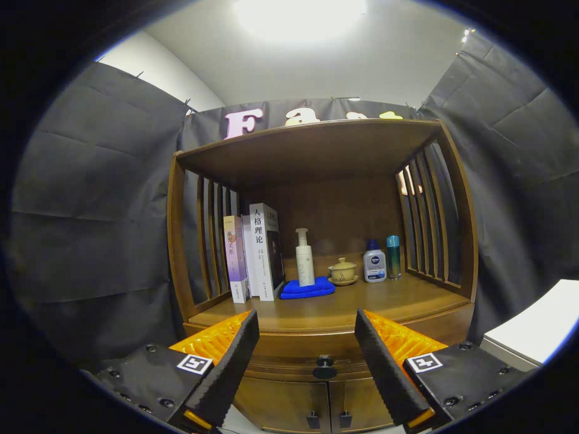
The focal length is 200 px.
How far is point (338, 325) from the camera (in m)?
0.293
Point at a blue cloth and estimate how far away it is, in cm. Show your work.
Location: (322, 288)
Opposite edges: (282, 291), (333, 284)
Apparent span = √((333 − 282)² + (291 − 284)²) = 51 px
Physical span ≈ 12.2 cm
Distance from the camera = focal length × physical span ÷ apparent span = 200 × 12.2 ÷ 51 = 47.8 cm
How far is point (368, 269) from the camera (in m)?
0.529
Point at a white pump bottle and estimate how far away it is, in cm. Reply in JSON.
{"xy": [303, 250], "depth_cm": 53.1}
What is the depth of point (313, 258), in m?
0.628
